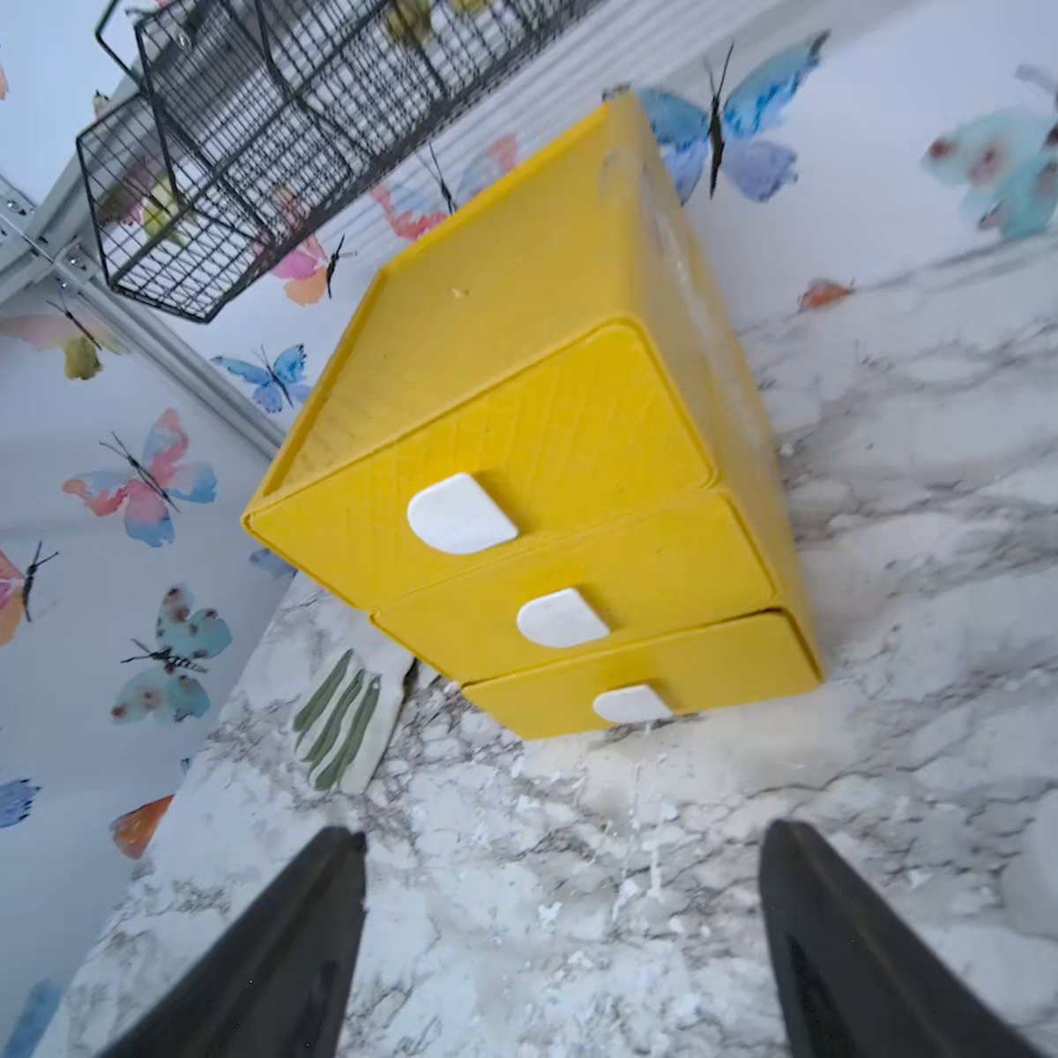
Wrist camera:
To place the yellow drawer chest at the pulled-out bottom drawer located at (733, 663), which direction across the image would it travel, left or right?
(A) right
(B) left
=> A
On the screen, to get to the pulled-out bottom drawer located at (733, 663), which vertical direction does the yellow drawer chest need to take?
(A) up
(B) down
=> B
